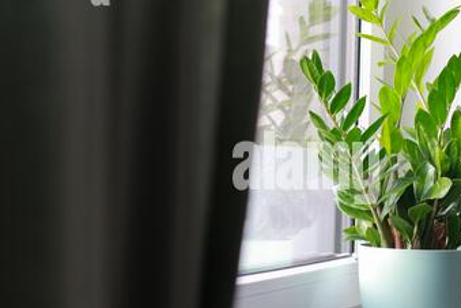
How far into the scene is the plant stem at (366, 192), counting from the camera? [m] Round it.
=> Looking through the camera, the plant stem at (366, 192) is about 1.92 m away.
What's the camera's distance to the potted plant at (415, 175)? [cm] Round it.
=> The camera sees the potted plant at (415, 175) at a depth of 191 cm.
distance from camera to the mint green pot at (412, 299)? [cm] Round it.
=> Looking through the camera, the mint green pot at (412, 299) is about 190 cm away.
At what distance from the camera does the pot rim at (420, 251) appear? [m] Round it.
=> The z-distance from the camera to the pot rim at (420, 251) is 1.89 m.
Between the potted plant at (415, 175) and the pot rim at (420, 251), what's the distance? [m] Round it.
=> The distance from the potted plant at (415, 175) to the pot rim at (420, 251) is 0.12 m.
